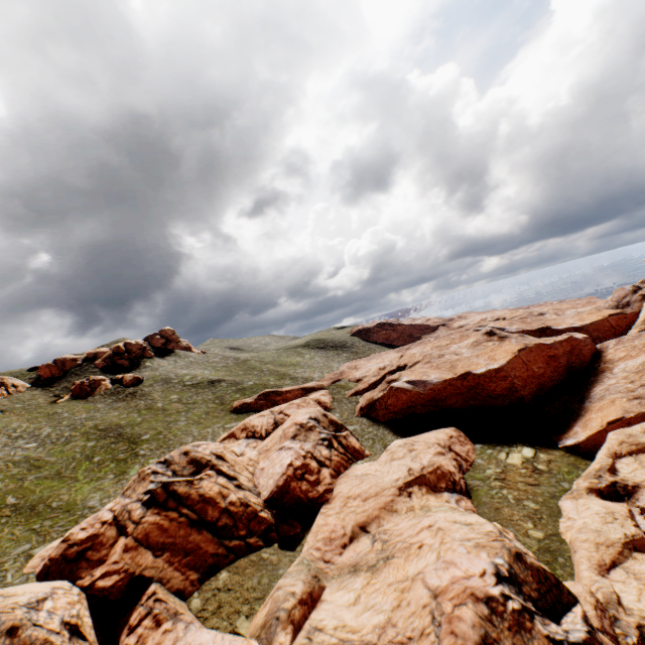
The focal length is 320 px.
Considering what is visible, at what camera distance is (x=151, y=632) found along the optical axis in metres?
20.6

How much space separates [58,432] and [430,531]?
5430 cm

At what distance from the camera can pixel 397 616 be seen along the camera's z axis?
18703 mm

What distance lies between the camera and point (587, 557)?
22875mm

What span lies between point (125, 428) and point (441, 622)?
49356 mm

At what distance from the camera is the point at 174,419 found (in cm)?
5256

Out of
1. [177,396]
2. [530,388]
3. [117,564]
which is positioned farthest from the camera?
[177,396]

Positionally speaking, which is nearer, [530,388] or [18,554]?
[18,554]

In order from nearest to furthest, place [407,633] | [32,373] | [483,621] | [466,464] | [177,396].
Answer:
[483,621] < [407,633] < [466,464] < [177,396] < [32,373]

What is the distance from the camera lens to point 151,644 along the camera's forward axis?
2009 cm

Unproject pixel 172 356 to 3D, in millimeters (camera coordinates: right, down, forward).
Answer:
(-37009, 8349, 79750)

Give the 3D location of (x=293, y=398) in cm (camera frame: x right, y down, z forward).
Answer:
(-519, 1374, 5825)

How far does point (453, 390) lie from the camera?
48.6 metres

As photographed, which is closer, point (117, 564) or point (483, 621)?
point (483, 621)

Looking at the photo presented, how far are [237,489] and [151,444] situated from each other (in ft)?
68.1

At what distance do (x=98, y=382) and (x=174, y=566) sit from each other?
2045 inches

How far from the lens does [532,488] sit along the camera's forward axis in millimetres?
32625

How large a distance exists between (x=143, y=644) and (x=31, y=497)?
24.5 m

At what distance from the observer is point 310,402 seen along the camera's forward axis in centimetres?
5328

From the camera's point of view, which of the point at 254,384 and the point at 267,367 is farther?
the point at 267,367

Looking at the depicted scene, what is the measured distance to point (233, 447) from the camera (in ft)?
133

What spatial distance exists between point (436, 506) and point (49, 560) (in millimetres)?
29884

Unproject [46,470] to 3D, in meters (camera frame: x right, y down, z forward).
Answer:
(-33.76, 18.08, 39.50)
